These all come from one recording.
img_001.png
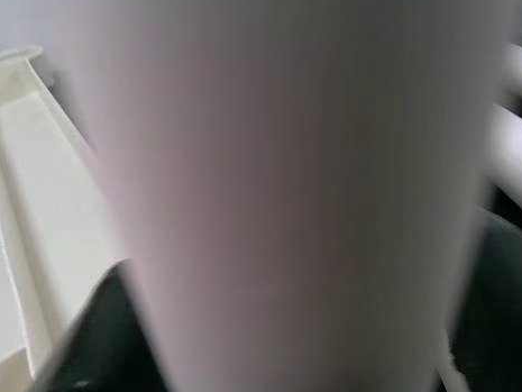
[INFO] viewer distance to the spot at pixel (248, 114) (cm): 4
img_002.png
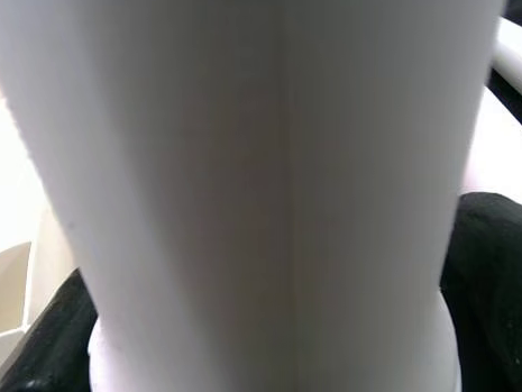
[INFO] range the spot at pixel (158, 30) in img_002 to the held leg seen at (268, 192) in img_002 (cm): 2
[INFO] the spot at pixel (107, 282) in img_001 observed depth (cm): 7
